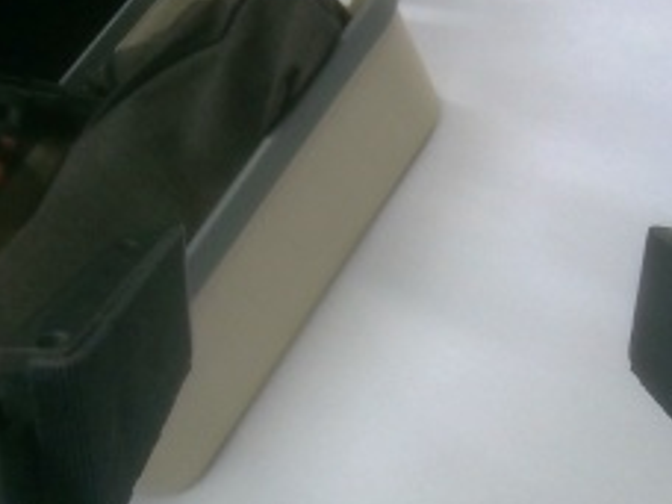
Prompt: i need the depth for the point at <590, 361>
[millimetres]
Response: 240

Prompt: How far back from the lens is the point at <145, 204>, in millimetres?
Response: 259

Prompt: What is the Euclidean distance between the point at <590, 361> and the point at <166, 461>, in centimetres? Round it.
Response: 18

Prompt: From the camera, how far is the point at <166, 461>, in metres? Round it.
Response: 0.28

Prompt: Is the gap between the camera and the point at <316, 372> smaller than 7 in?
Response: no

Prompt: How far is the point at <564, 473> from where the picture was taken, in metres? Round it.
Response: 0.23

